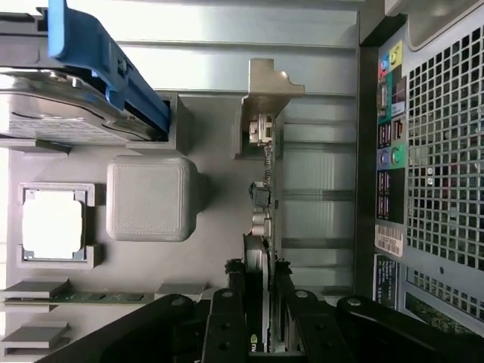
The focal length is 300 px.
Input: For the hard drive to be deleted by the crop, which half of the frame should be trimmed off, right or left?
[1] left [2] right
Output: 1
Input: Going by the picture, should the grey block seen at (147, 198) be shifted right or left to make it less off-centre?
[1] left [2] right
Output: 2
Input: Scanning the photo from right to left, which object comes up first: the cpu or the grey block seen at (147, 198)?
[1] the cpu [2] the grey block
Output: 2
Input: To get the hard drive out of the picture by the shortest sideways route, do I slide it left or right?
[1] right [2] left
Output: 2
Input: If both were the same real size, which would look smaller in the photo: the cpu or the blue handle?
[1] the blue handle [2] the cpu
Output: 2
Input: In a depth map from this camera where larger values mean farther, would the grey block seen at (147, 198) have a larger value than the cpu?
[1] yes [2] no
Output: 2
